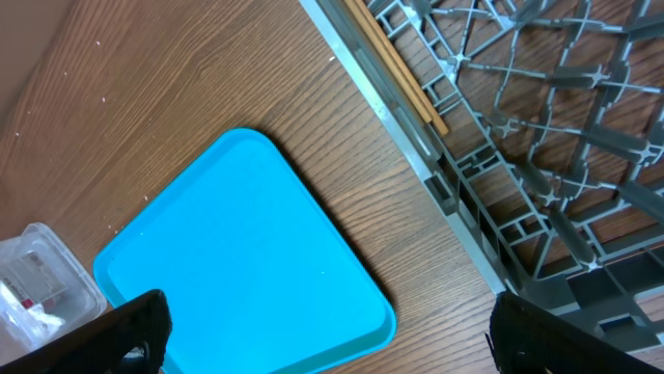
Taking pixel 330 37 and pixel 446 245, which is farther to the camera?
pixel 446 245

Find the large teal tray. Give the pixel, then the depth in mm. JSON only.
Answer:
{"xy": [239, 249], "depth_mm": 432}

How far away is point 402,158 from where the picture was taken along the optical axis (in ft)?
1.090

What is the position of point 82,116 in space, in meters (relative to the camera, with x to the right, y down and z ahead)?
(-0.341, -0.095, 0.460)

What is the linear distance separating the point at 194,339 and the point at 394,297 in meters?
0.330

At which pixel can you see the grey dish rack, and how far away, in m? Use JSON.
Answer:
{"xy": [540, 145], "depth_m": 0.285}

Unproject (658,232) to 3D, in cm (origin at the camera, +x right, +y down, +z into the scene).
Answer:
(26.2, 3.7, 26.5)

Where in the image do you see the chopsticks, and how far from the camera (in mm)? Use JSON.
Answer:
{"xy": [399, 72], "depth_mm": 289}

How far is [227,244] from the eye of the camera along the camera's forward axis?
43.7 centimetres

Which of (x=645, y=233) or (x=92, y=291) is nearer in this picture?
(x=645, y=233)

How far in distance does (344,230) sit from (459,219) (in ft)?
0.547

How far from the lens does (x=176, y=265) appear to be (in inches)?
18.89

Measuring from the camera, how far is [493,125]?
278 millimetres

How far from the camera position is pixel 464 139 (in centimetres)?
30.2

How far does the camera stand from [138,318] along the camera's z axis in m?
0.080

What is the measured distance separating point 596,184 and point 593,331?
0.365 ft

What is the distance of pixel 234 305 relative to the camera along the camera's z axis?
46.4cm

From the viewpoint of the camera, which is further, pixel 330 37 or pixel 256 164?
pixel 256 164

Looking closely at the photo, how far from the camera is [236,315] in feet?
1.538

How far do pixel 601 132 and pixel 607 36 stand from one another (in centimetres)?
7.1
